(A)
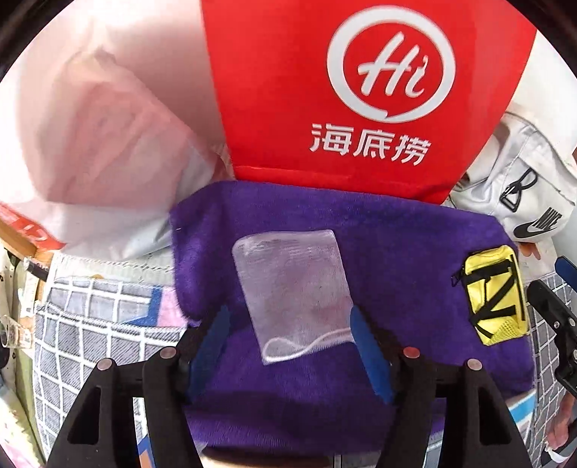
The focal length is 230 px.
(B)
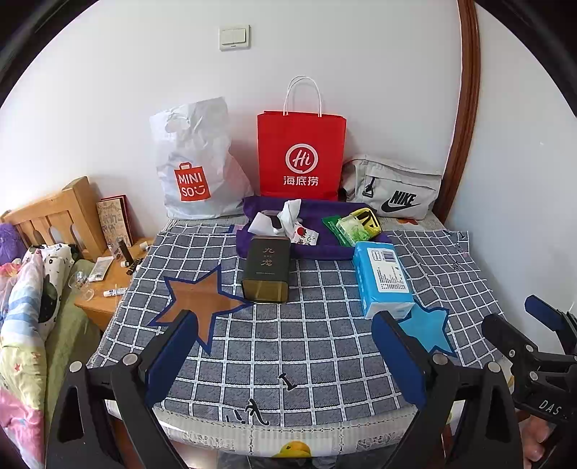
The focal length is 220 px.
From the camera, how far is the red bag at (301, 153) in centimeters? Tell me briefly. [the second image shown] It's roughly 53.7 cm from the lens.
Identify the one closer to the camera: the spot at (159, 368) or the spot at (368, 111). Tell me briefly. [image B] Pretty sure it's the spot at (159, 368).
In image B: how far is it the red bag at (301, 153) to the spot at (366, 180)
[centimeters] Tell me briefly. Around 21.1 cm, point to point.
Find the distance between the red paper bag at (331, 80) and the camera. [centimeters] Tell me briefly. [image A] The depth is 11.7 cm.
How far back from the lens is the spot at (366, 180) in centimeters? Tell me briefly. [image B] 59.7 cm from the camera.
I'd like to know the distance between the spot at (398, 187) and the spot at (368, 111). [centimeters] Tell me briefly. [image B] Looks like 26.0 cm.
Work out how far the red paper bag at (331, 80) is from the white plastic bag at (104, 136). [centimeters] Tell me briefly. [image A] It's about 14.0 cm.
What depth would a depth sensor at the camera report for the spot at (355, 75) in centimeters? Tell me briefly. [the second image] Roughly 48.5 cm.
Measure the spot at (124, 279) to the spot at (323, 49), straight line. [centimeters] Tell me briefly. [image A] About 25.0 cm.
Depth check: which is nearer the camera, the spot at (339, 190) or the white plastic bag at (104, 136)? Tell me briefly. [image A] That's the white plastic bag at (104, 136).
